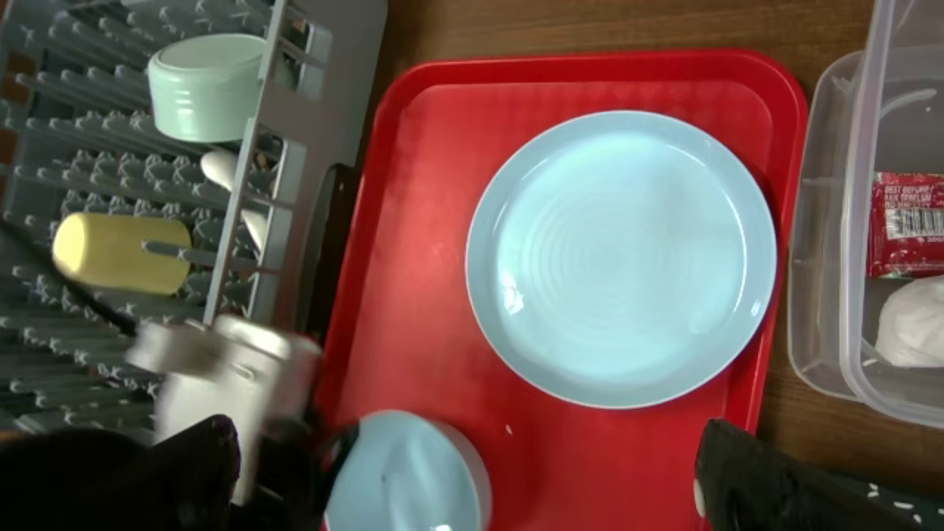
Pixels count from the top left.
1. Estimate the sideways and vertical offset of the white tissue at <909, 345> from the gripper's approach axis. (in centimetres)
20.1 cm to the right; 5.3 cm down
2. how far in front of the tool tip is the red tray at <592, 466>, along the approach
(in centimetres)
14.7 cm
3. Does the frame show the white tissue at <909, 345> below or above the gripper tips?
above
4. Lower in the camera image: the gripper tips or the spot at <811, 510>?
the spot at <811, 510>
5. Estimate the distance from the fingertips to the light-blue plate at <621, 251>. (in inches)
9.4 in
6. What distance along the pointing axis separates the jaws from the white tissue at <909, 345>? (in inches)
4.4 in
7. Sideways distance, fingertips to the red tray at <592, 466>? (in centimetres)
7.7 cm to the right
